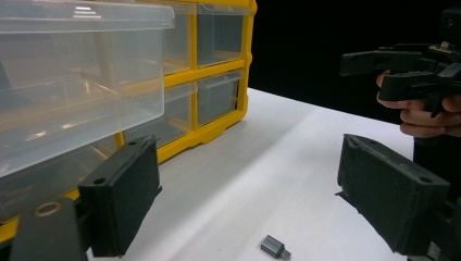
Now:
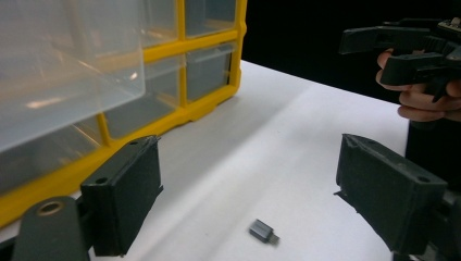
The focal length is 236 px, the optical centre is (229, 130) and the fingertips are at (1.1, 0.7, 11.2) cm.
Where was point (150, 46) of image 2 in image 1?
[166, 74]
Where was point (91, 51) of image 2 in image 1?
[117, 79]
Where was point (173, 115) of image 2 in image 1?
[184, 138]
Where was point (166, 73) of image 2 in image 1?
[179, 99]
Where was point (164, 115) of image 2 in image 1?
[176, 138]
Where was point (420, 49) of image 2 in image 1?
[414, 70]
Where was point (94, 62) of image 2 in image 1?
[118, 88]
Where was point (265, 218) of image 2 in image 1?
[276, 234]
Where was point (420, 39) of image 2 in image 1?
[413, 61]
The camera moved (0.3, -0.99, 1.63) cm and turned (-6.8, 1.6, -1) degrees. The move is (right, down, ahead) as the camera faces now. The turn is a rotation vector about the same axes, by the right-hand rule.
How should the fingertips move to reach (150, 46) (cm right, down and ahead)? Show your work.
Match in image 1: (166, 74)
Lens distortion: small
Corrected for the turn = (166, 74) rotated by (6.8, -1.6, 1) degrees = (158, 42)
Parallax in x = 158 − 150 = 8 px, too small to triangulate
Estimated depth ≈ 26.1 cm
Right of the camera = (x − centre x) × depth / focal length = (150 − 229) × 26.1 / 236 = -8.7 cm
Down from the camera = (y − centre y) × depth / focal length = (46 − 130) × 26.1 / 236 = -9.3 cm
From the fingertips = (right, down, depth) − fingertips = (-8.7, -9.3, 26.1) − (1.1, 0.7, 11.2) = (-9.8, -10.0, 14.9) cm
Is that point where the fingertips would close? no
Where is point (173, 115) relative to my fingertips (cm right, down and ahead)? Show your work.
Match in image 1: (184, 138)
Lens distortion: small
Corrected for the turn = (184, 138) rotated by (6.8, -1.6, 1) degrees = (177, 109)
Parallax in y = 109 − 115 = -6 px, too small to triangulate
Estimated depth ≈ 33.1 cm
Right of the camera = (x − centre x) × depth / focal length = (173 − 229) × 33.1 / 236 = -7.9 cm
Down from the camera = (y − centre y) × depth / focal length = (115 − 130) × 33.1 / 236 = -2.1 cm
From the fingertips = (right, down, depth) − fingertips = (-7.9, -2.1, 33.1) − (1.1, 0.7, 11.2) = (-9.0, -2.8, 21.9) cm
Is that point where the fingertips would close? no
